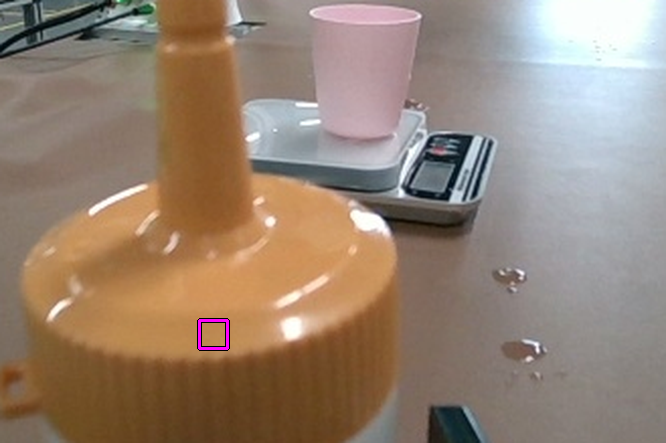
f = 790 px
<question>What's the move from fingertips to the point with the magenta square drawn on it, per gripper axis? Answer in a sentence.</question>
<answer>To touch the point with the magenta square drawn on it, the robot must shift its gripper 0.5 cm to the right, 4.7 cm up and 7.4 cm back.</answer>
